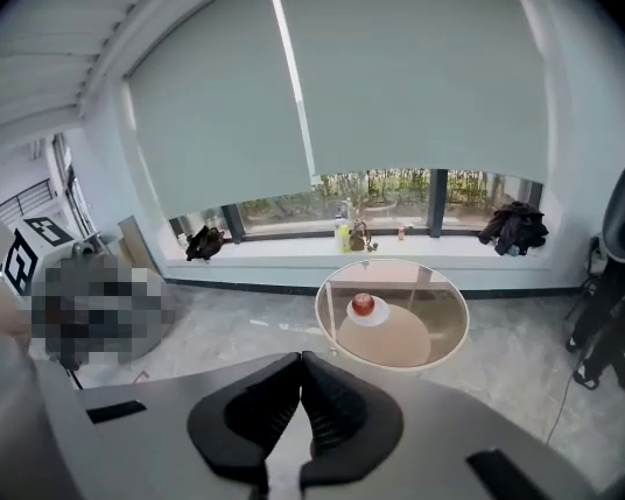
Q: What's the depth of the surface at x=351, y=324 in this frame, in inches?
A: Approximately 25.0 inches.
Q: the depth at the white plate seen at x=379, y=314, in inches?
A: Approximately 25.5 inches.
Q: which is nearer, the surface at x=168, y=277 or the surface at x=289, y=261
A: The surface at x=289, y=261.
